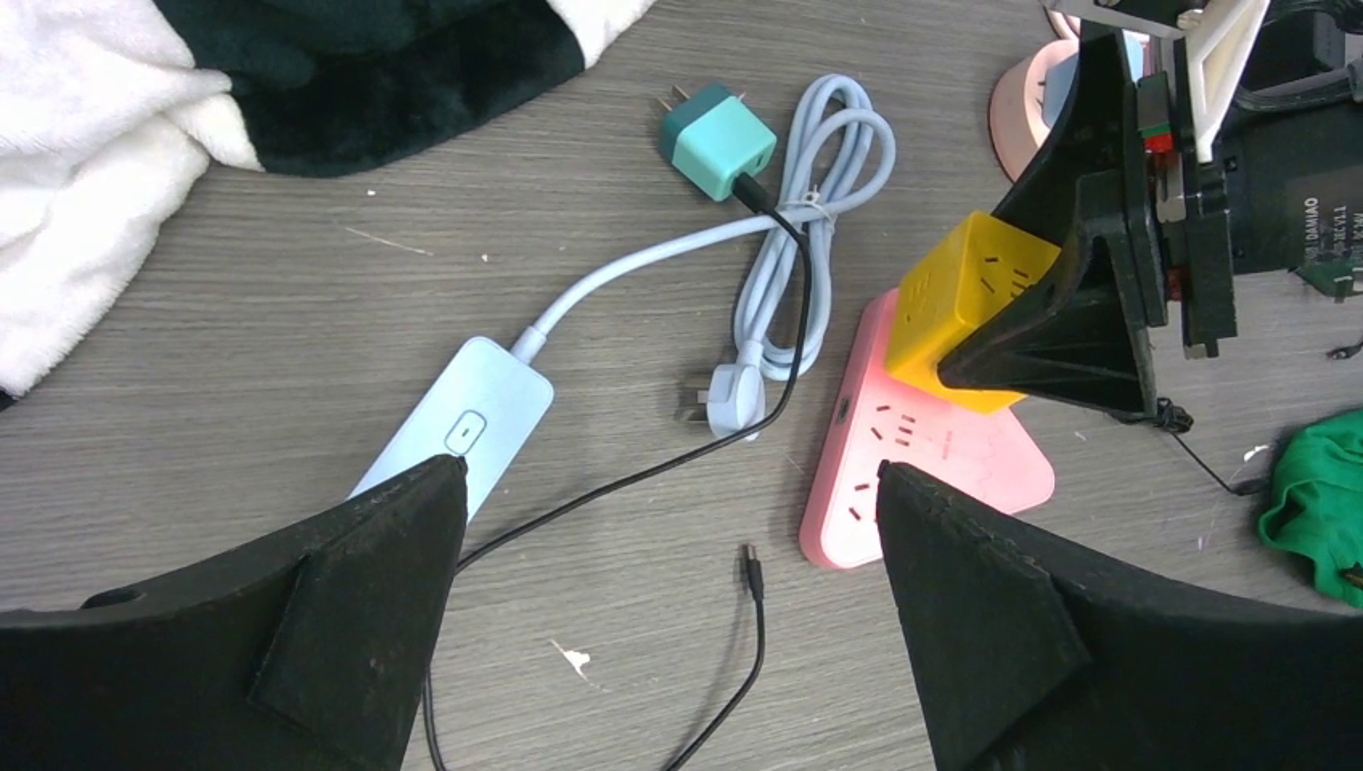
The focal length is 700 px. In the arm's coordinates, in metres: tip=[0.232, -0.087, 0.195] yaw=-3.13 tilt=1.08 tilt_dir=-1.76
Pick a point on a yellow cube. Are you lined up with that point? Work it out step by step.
Yellow cube: pixel (990, 257)
Going straight down, the gripper lands at: (536, 493)
Gap right in the picture ≈ 0.167 m
Gap up in the picture ≈ 0.095 m
Picture right, in the arm's axes = (cos(yaw), sin(yaw)) = (cos(-3.13), sin(-3.13)) = (-1.000, -0.012)
Picture up, in the arm's axes = (-sin(yaw), cos(yaw)) = (0.012, -1.000)
Move = gap right × picture right + gap up × picture up = 0.167 × (-1.000, -0.012) + 0.095 × (0.012, -1.000) = (-0.166, -0.097) m
New position = tip + move = (0.232, -0.087) + (-0.166, -0.097) = (0.066, -0.184) m
Distance to move = √((-0.166)² + (-0.097)²) = 0.192 m
Lined up (within 0.02 m)? 0.192 ≥ 0.02, so no
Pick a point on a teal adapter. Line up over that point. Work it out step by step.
Teal adapter: pixel (717, 140)
Going straight down, the gripper lands at: (536, 493)
Gap right in the picture ≈ 0.075 m
Gap up in the picture ≈ 0.167 m
Picture right, in the arm's axes = (cos(yaw), sin(yaw)) = (cos(-3.13), sin(-3.13)) = (-1.000, -0.012)
Picture up, in the arm's axes = (-sin(yaw), cos(yaw)) = (0.012, -1.000)
Move = gap right × picture right + gap up × picture up = 0.075 × (-1.000, -0.012) + 0.167 × (0.012, -1.000) = (-0.073, -0.168) m
New position = tip + move = (0.232, -0.087) + (-0.073, -0.168) = (0.159, -0.255) m
Distance to move = √((-0.073)² + (-0.168)²) = 0.183 m
Lined up before the move (within 0.02 m)? 0.183 ≥ 0.02, so no
